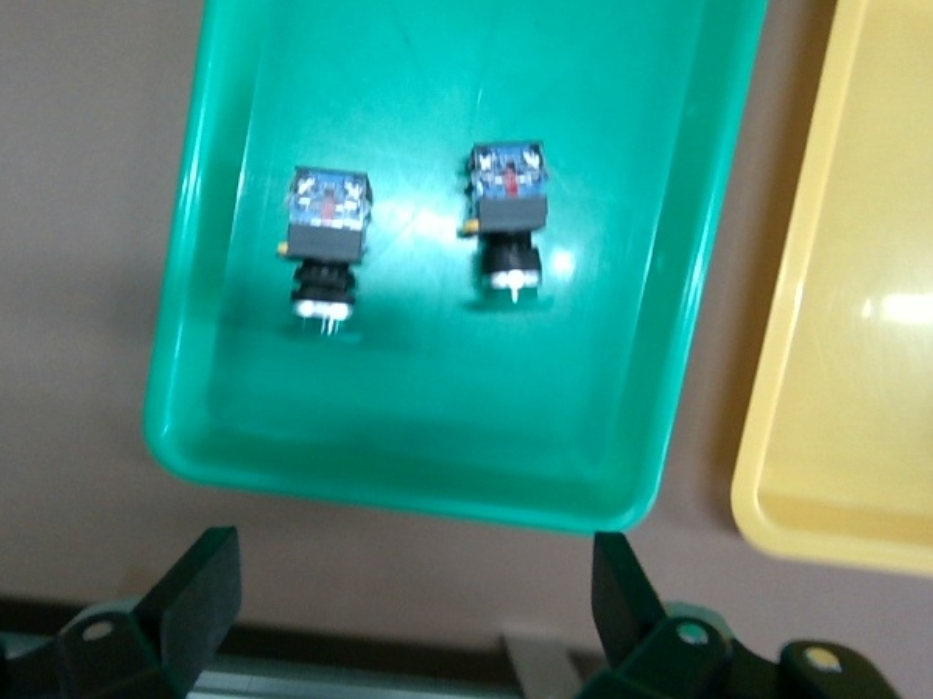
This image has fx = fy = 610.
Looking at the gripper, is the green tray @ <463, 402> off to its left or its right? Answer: right
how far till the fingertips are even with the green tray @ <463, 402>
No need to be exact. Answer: 0.15 metres
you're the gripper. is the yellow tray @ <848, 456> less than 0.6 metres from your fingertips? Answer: yes
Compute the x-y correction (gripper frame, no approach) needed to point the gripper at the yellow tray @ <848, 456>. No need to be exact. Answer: 0.23 metres right; 0.04 metres down
